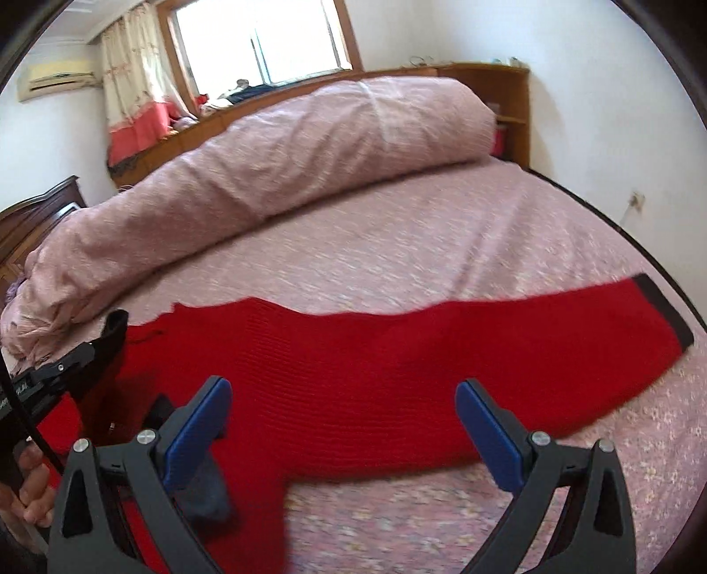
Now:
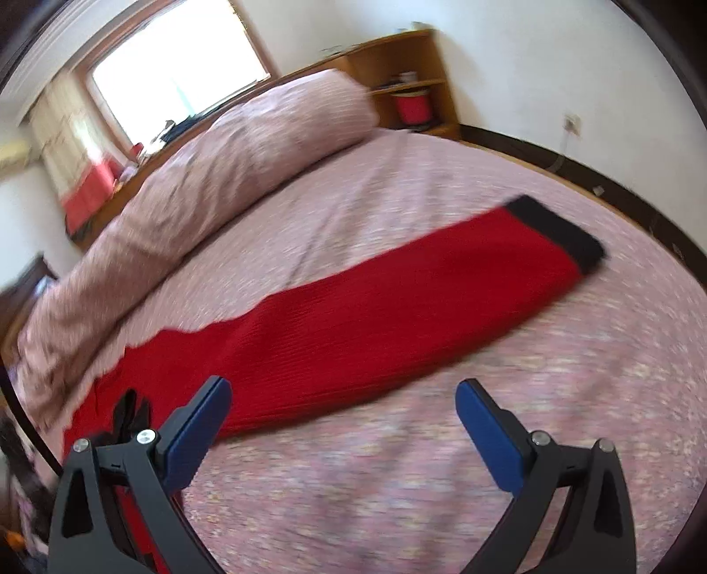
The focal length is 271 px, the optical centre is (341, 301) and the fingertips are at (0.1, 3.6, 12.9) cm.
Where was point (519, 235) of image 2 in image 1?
[646, 309]
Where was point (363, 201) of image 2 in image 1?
[518, 229]
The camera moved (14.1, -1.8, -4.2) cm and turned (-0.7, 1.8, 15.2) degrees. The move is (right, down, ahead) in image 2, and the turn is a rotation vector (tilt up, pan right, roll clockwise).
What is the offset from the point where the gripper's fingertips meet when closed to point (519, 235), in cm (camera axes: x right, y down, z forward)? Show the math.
Same point in image 1: (646, 309)
Lens distortion: too large to triangulate
Depth by eye ≈ 17.8 cm
Right of the camera ≈ 14.2 cm
Down from the camera ≈ -5.3 cm
From the fingertips = (right, down, depth) - fingertips = (14.2, -5.3, 17.8) - (0.1, 3.6, 12.9) = (14.1, -8.9, 4.9) cm
Between the fingers? no
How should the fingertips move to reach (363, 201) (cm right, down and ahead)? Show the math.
Same point in image 1: (518, 229)
Lens distortion: too large to triangulate
Depth by eye ≈ 31.2 cm
Right of the camera ≈ 2.6 cm
Down from the camera ≈ -12.1 cm
From the fingertips = (right, down, depth) - fingertips = (2.6, -12.1, 31.2) - (0.1, 3.6, 12.9) = (2.5, -15.7, 18.3) cm
Between the fingers? no
